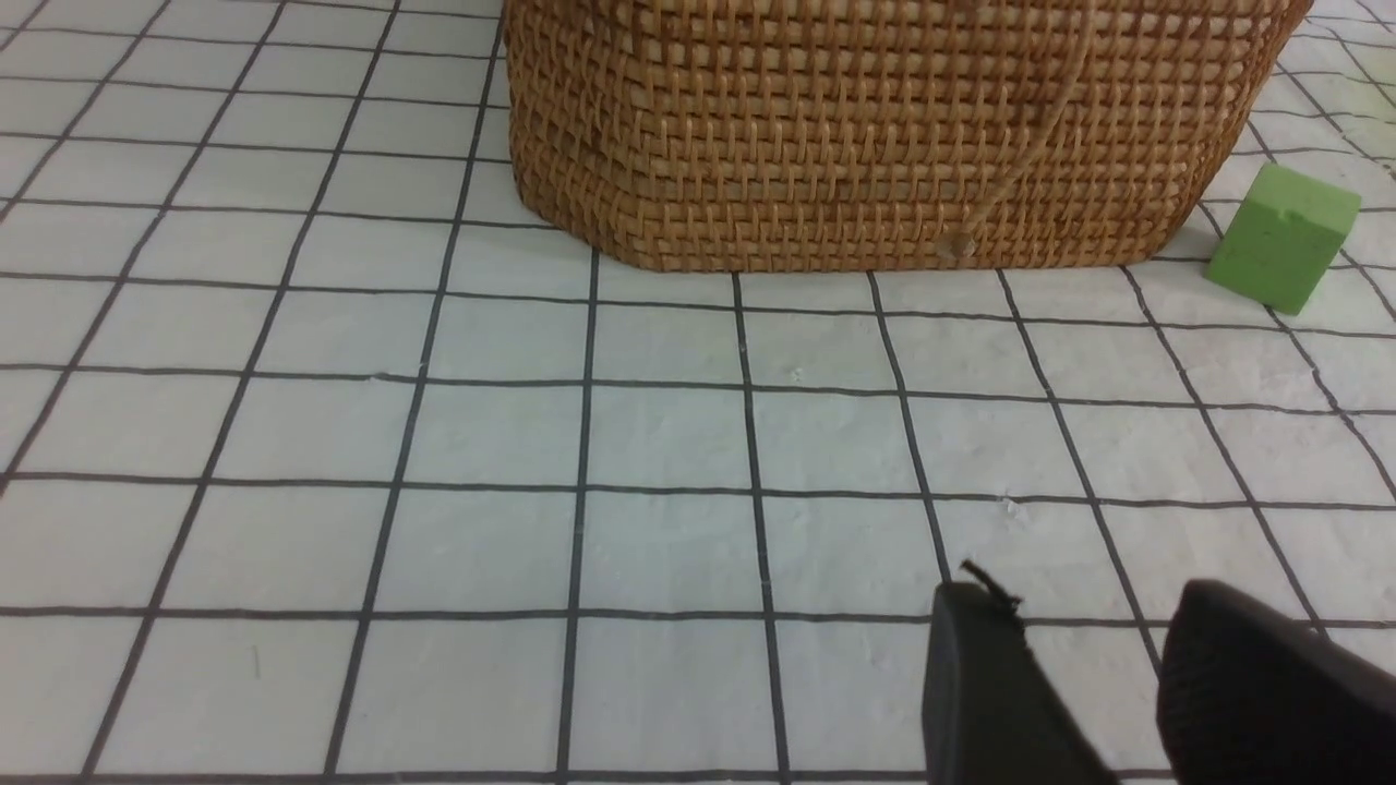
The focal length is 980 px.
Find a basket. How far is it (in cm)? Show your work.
Pixel: (873, 131)
Endpoints: (509, 136), (1238, 136)
Size in pixels = 1238 − 509 = 729 px
Physical size ≈ 25.0 cm
Distance = focal length × physical size ÷ size in pixels = 980 × 25.0 ÷ 729 = 33.6 cm
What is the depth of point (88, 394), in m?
0.278
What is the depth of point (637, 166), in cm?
31.4
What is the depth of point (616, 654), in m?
0.233
